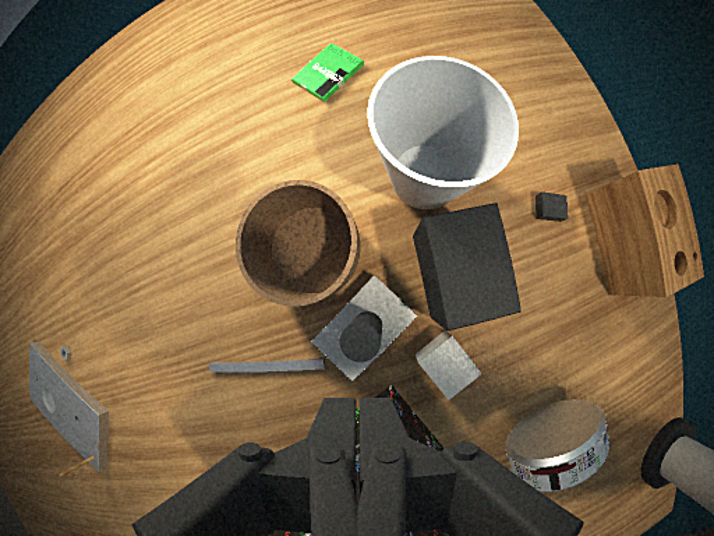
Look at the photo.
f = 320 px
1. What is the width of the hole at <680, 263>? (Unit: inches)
0.8
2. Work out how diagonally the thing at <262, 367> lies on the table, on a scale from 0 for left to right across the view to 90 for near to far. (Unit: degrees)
7
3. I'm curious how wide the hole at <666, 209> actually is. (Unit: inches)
1.2
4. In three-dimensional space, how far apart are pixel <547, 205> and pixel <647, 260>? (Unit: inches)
3.8
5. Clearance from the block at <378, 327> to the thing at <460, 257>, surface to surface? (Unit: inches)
0.4
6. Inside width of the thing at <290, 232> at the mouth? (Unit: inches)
3.0
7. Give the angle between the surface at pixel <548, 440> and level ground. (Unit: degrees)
90
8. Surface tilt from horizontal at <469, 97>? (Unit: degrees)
83
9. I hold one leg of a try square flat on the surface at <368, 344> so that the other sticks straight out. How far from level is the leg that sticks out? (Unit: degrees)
90
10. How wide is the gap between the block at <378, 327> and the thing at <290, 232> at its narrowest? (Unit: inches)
0.4
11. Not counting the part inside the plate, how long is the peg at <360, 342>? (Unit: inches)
2.6
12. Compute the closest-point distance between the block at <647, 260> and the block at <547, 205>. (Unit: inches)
1.3
